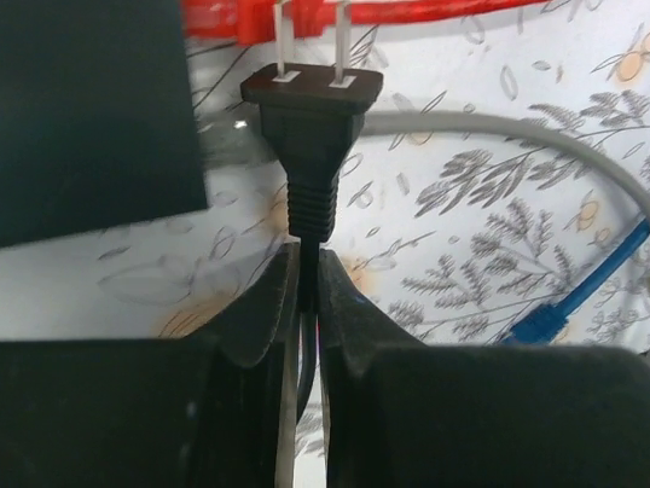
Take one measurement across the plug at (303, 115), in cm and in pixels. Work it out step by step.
True span ≈ 2.6 cm
Edge pixels: (242, 94), (358, 134)
Span in the image = sqrt((358 - 242)^2 + (134 - 94)^2) = 123 px
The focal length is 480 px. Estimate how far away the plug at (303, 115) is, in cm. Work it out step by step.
Depth = focal length * true span / span in the image = 480 * 2.6 / 123 = 10.1 cm
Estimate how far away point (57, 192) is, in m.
0.10
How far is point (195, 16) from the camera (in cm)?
9.7
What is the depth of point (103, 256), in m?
0.13
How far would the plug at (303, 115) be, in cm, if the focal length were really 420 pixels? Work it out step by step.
Depth = focal length * true span / span in the image = 420 * 2.6 / 123 = 8.9 cm
